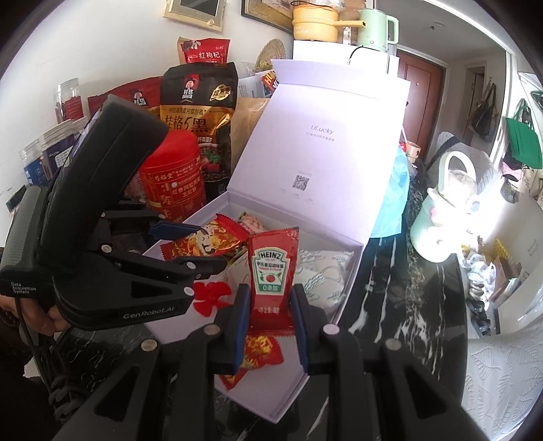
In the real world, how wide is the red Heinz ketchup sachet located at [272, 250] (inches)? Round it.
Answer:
1 inch.
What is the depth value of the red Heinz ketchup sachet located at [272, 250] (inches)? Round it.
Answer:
5 inches.
